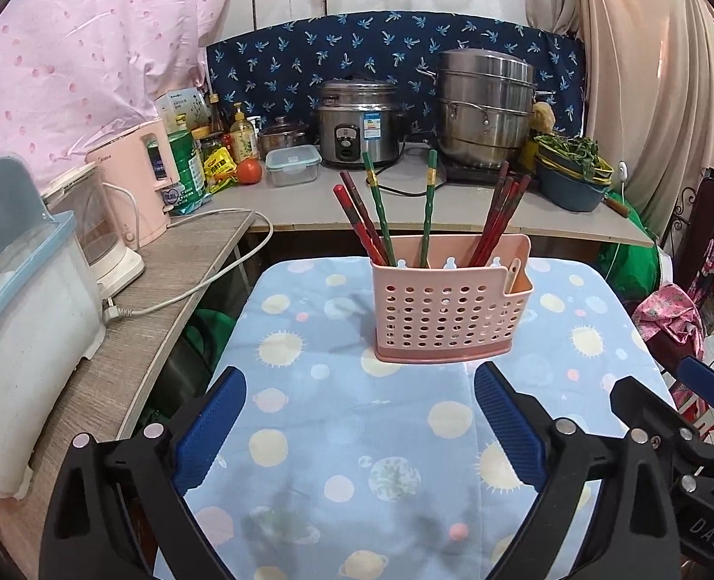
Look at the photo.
From where this photo was taken, how far away is pixel <455, 243>? A rough figure will do.
326 millimetres
What depth would a depth sensor at the camera report for pixel <181, 66>? A rough figure will do.
673 millimetres
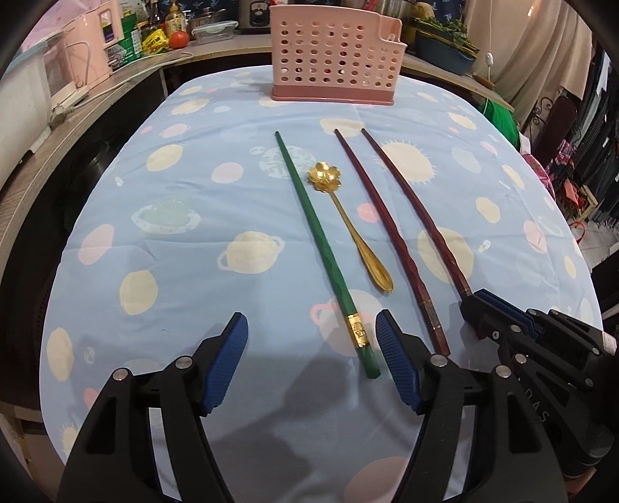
From where this photo was taken, how far away is pixel <143, 394>? A rough figure will do.
56 millimetres
What depth would a depth sensor at the camera report for pixel <141, 187>? A rough figure will do.
186 millimetres
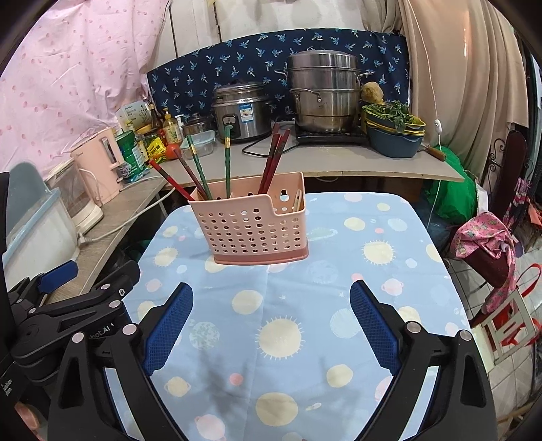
From where this photo was taken, how far away is pixel <96, 272>? A rough figure will do.
338 millimetres
What depth would a depth sensor at the camera report for pixel <231, 295>? A rough figure will do.
343 millimetres
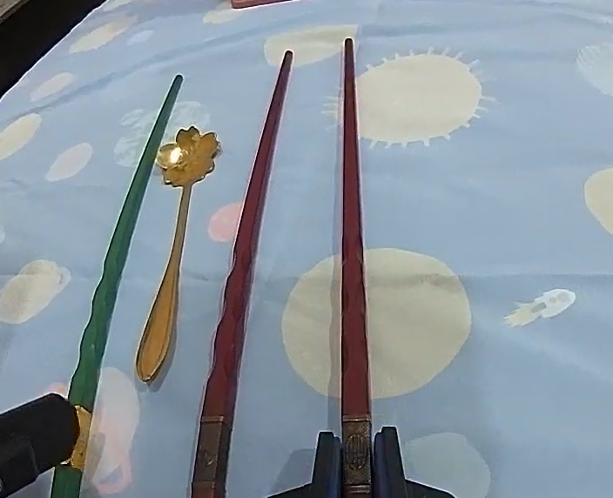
From where this photo was taken, how far away is pixel <349, 186>? A rough figure will do.
185 millimetres
What depth would a depth sensor at the camera report for pixel <224, 147>? A rough figure will do.
230 millimetres
